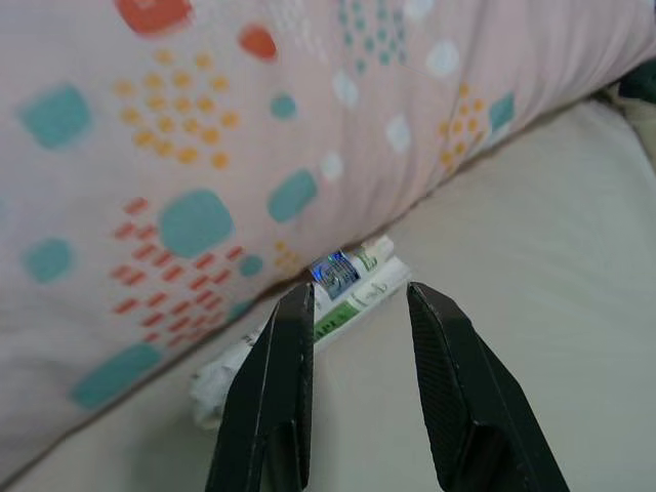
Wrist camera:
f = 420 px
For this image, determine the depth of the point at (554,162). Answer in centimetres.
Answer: approximately 34.1 centimetres
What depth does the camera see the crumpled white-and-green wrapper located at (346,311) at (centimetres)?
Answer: approximately 24.6 centimetres
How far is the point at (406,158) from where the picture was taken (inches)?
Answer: approximately 9.5 inches
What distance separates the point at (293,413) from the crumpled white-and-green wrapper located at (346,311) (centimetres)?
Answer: approximately 17.8 centimetres
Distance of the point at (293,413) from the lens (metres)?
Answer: approximately 0.069 metres
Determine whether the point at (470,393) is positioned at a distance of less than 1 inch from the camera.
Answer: no
